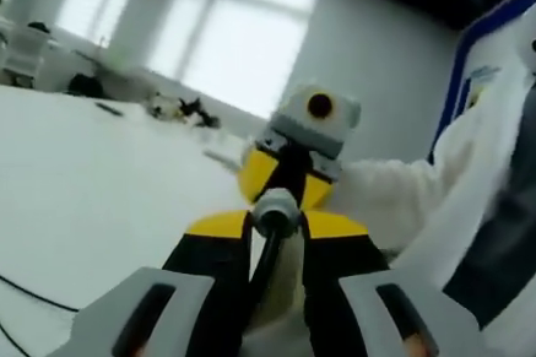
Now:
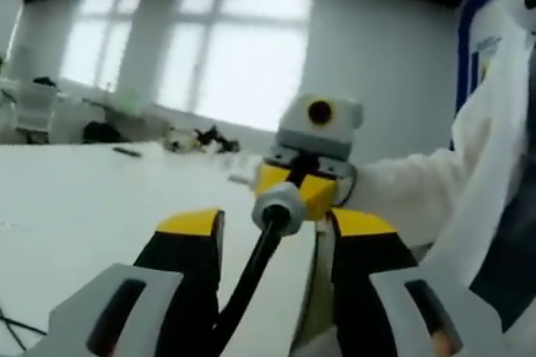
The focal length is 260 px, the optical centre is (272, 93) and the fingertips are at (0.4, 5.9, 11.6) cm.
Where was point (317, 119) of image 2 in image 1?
[316, 112]
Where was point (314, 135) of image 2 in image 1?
[311, 128]
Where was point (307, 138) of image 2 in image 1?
[303, 129]
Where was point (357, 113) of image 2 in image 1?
[355, 113]
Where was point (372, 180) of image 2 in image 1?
[352, 179]
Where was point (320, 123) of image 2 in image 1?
[319, 117]
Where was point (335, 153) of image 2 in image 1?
[327, 150]
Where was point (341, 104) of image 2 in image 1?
[342, 102]
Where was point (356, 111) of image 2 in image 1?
[354, 110]
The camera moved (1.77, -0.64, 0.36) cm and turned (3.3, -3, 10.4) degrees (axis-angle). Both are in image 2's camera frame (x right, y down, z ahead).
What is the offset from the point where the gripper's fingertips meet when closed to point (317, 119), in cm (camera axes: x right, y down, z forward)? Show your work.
Match in image 1: (316, 112)
Lens distortion: small
Without the rotation = (316, 112) rotated by (-3.3, 3, -10.4) degrees = (334, 118)
Parallax in x = 334 - 317 = 17 px
Pixels from centre = 334 - 272 = 62 px
Depth = (focal length * move right - pixels from centre * move ahead) / parallax = (260 * 1.77 - 62 * 0.36) / 17 = (460.2 - 22.32) / 17 = 437.88 / 17 = 25.8 cm
Right of the camera = (x - centre x) * depth / focal length = (317 - 272) * 25.8 / 260 = 4.5 cm
Down from the camera = (y - centre y) * depth / focal length = (119 - 93) * 25.8 / 260 = 2.6 cm
From the fingertips = (right, down, depth) - fingertips = (4.5, 2.6, 25.8) - (0.4, 5.9, 11.6) = (4.1, -3.3, 14.2) cm
Would closing now pinch that exact spot? no
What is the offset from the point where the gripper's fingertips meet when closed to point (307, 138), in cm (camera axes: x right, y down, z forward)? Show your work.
Match in image 1: (303, 129)
Lens distortion: small
Without the rotation = (303, 129) rotated by (-3.3, 3, -10.4) degrees = (325, 137)
Parallax in x = 325 - 307 = 18 px
Pixels from centre = 325 - 272 = 53 px
Depth = (focal length * move right - pixels from centre * move ahead) / parallax = (260 * 1.77 - 53 * 0.36) / 18 = (460.2 - 19.08) / 18 = 441.12 / 18 = 24.5 cm
Right of the camera = (x - centre x) * depth / focal length = (307 - 272) * 24.5 / 260 = 3.3 cm
Down from the camera = (y - centre y) * depth / focal length = (138 - 93) * 24.5 / 260 = 4.2 cm
From the fingertips = (right, down, depth) - fingertips = (3.3, 4.2, 24.5) - (0.4, 5.9, 11.6) = (2.9, -1.7, 12.9) cm
Would closing now pinch that exact spot? no
